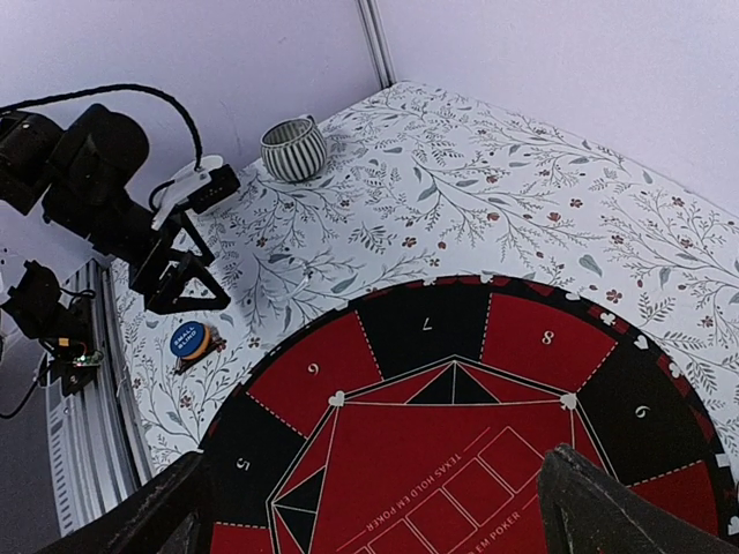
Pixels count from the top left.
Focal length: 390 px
### Which way should the blue disc be pushed to move it toward the middle of the photo, right or left?
Options: right | left
right

### To put the blue disc dead centre, is aiming the camera a bit more to the right the correct fix?
Options: no | yes
no

